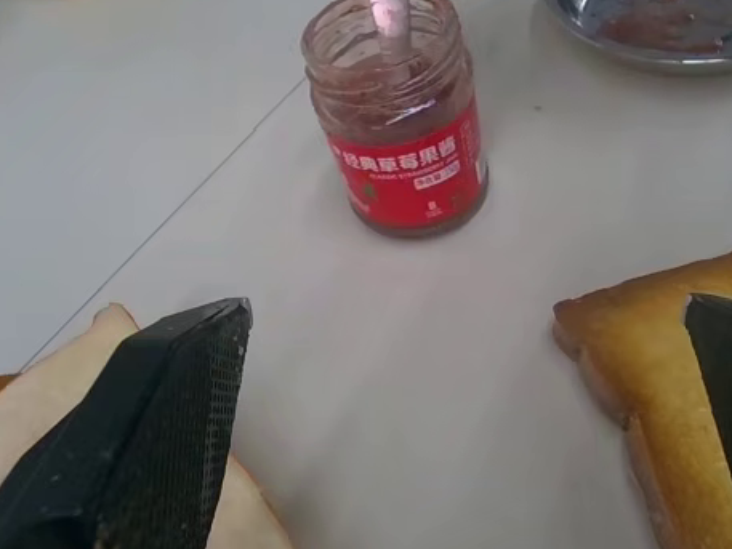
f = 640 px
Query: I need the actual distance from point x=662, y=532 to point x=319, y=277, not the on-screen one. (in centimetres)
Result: 14.5 centimetres.
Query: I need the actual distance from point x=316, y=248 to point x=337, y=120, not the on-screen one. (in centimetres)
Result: 6.3 centimetres.
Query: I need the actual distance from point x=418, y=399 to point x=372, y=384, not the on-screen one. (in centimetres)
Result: 1.7 centimetres.
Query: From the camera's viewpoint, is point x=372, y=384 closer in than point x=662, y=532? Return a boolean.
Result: False
